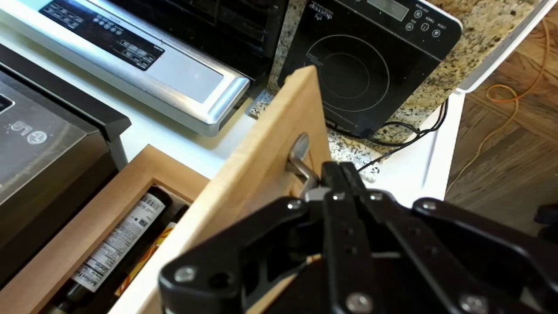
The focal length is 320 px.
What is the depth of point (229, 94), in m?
0.78
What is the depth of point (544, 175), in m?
1.80
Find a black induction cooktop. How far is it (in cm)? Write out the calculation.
Pixel: (375, 42)
Edges: (301, 17), (419, 85)
Size in pixels = √((419 - 301)² + (85 - 17)²) = 136 px
Physical size ≈ 28.8 cm
Distance from the camera = focal length · physical size / size in pixels = 320 · 28.8 / 136 = 67.8 cm
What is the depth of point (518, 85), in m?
1.52
